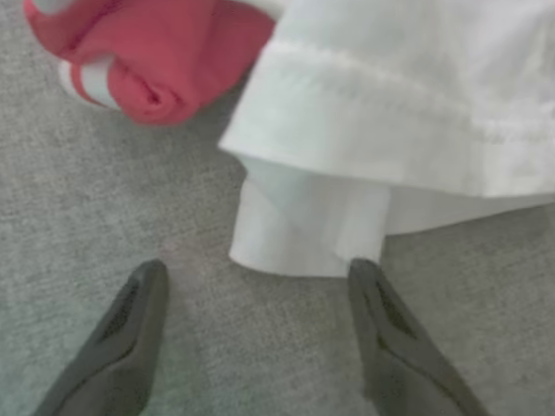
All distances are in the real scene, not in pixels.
> how far apart the spot at pixel [365, 56] and the spot at pixel [493, 166]
~1.5 inches
> Please report the distance between the lens and the spot at pixel [411, 401].
~2.8 inches
> Let me know the depth of the spot at pixel [137, 92].
~3.4 inches
> whether the spot at pixel [270, 361] is farther from the viewer than the spot at pixel [116, 359]
(yes/no)
Yes
> Is the spot at pixel [317, 196] less than 3 inches out from the lens? (yes/no)
No
> Report the depth value at the spot at pixel [365, 56].
~3.2 inches
> Could you estimate how far the spot at pixel [493, 166] is from the camera?
~4.0 inches
> Please estimate how far the spot at pixel [270, 361] lies from the spot at pixel [411, 401].
~1.3 inches
